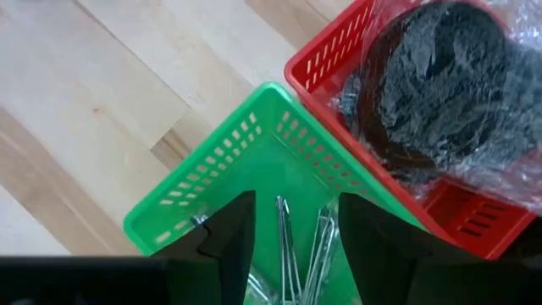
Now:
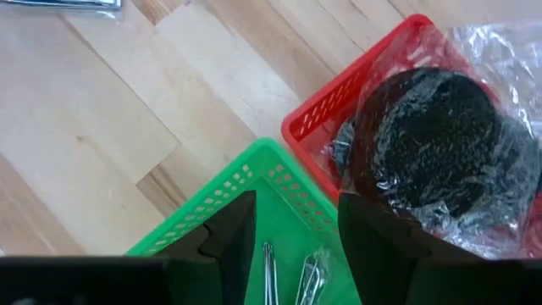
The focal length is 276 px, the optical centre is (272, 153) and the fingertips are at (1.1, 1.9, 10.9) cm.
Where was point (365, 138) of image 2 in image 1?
[371, 84]
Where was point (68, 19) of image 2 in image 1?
out of view
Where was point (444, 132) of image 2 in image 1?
[450, 64]
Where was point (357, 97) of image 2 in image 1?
[361, 46]
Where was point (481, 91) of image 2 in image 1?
[486, 15]
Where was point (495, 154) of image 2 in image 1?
[508, 80]
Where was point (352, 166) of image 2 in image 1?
[360, 115]
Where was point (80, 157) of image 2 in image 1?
[96, 128]
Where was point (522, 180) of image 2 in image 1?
[538, 102]
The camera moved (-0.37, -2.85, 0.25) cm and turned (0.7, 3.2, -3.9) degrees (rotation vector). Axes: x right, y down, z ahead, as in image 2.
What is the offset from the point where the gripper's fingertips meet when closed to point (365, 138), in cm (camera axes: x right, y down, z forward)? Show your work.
Same point in image 1: (371, 84)
Lens distortion: small
With the camera's turn undone = (371, 84) rotated by (-0.7, -3.2, 3.9) degrees = (358, 95)
Shift in y = 95 - 138 = -43 px
Pixels from centre = 95 - 153 = -58 px
Depth = (focal length * move down - pixels from centre * move ahead) / shift = (276 * (-2.85) - (-58) * 0.25) / (-43) = (-786.6 - (-14.5)) / (-43) = -772.1 / (-43) = 18.0 cm
Right of the camera = (x - centre x) * depth / focal length = (365 - 272) * 18.0 / 276 = 6.1 cm
Down from the camera = (y - centre y) * depth / focal length = (138 - 153) * 18.0 / 276 = -1.0 cm
From the fingertips = (right, down, depth) - fingertips = (6.1, -1.0, 18.0) - (1.1, 1.9, 10.9) = (5.0, -2.9, 7.1) cm
If I closed now, would that point be between the fingertips? no
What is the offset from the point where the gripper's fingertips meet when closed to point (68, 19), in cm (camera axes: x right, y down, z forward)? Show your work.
Same point in image 1: out of view, so can't triangulate
Estimated depth ≈ 20.0 cm
Right of the camera ≈ -15.0 cm
Down from the camera ≈ -9.8 cm
From the fingertips = (right, down, depth) - fingertips = (-15.0, -9.8, 20.0) - (1.1, 1.9, 10.9) = (-16.1, -11.7, 9.1) cm
If I closed now, would that point be between the fingertips? no
